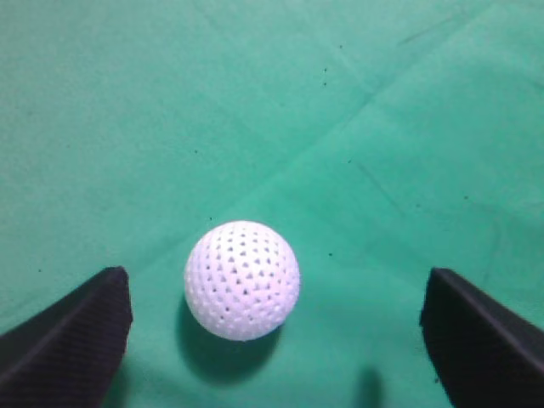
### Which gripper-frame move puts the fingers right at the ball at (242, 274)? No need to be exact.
Shift 12 mm to the left, 2 mm up and 11 mm forward.

